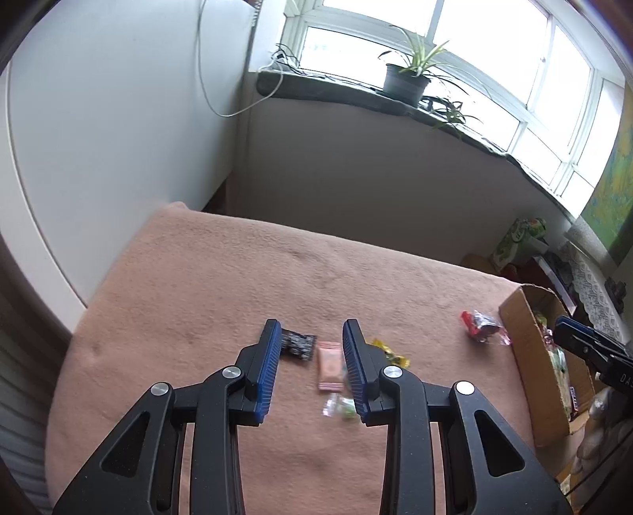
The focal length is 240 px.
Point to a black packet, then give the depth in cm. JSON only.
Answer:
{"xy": [297, 344], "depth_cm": 21.5}

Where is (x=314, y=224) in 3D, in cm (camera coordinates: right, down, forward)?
(0.8, -13.6, 83.1)

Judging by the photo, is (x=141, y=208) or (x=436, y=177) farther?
(x=436, y=177)

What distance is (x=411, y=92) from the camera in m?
0.546

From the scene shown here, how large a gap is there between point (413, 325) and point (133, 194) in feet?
1.300

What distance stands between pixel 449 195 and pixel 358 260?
0.611m

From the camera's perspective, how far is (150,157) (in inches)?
10.52

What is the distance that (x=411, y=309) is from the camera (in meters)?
0.281

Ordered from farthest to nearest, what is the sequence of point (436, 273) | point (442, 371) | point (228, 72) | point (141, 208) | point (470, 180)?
1. point (470, 180)
2. point (228, 72)
3. point (436, 273)
4. point (141, 208)
5. point (442, 371)

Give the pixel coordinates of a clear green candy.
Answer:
(344, 405)

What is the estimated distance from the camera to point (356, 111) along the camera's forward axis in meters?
0.559

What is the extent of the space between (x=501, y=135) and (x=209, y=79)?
179.5cm

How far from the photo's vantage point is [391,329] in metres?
0.255

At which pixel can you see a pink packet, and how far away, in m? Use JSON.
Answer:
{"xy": [330, 366], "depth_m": 0.210}

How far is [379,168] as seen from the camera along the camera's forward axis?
67.6cm

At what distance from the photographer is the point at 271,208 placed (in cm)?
79.5

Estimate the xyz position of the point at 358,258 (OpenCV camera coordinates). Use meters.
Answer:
(0.063, -0.007, 0.323)

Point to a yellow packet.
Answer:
(390, 352)

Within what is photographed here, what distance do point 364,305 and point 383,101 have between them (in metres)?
0.565

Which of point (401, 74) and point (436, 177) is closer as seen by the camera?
point (401, 74)

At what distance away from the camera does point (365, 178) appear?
2.296 feet
